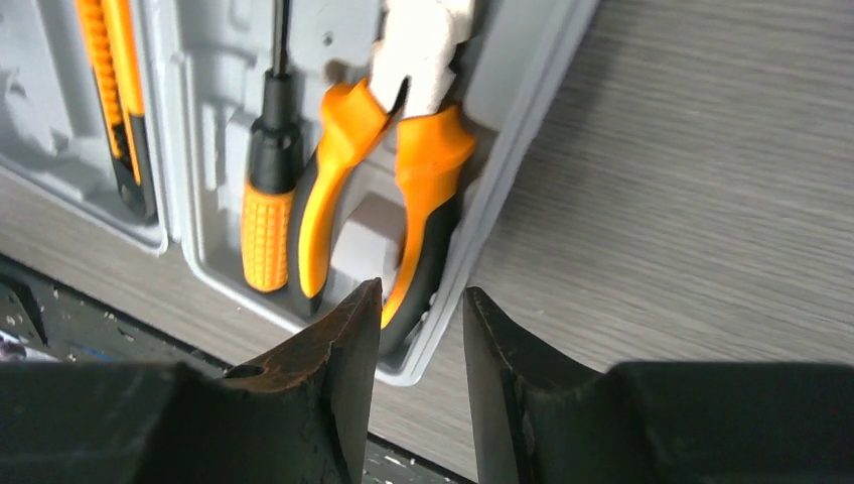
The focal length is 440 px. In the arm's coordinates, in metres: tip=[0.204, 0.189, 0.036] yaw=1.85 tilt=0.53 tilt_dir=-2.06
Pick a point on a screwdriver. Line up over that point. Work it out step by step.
Screwdriver: at (274, 163)
Where the gripper would land: (431, 277)
Gap right in the image ≈ -0.058 m
Gap up in the image ≈ 0.036 m
Image right, in the arm's axes = (cos(yaw), sin(yaw)) = (cos(1.85), sin(1.85)) = (-0.276, 0.961)
Image up, in the arm's axes = (-sin(yaw), cos(yaw)) = (-0.961, -0.276)
Move = gap right * image right + gap up * image up = -0.058 * (-0.276, 0.961) + 0.036 * (-0.961, -0.276) = (-0.019, -0.066) m
New position = tip + move = (0.204, 0.189) + (-0.019, -0.066) = (0.185, 0.123) m
Distance to move = sqrt((-0.019)^2 + (-0.066)^2) = 0.069 m
Already lined up (within 0.02 m)? 0.069 >= 0.02, so no
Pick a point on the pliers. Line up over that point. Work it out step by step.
Pliers: at (428, 24)
Where the gripper would land: (431, 277)
Gap right in the image ≈ 0.000 m
Gap up in the image ≈ 0.082 m
Image right, in the arm's axes = (cos(yaw), sin(yaw)) = (cos(1.85), sin(1.85)) = (-0.276, 0.961)
Image up, in the arm's axes = (-sin(yaw), cos(yaw)) = (-0.961, -0.276)
Move = gap right * image right + gap up * image up = 0.000 * (-0.276, 0.961) + 0.082 * (-0.961, -0.276) = (-0.079, -0.023) m
New position = tip + move = (0.204, 0.189) + (-0.079, -0.023) = (0.125, 0.166) m
Distance to move = sqrt((-0.079)^2 + (-0.023)^2) = 0.082 m
Already lined up (within 0.02 m)? 0.082 >= 0.02, so no
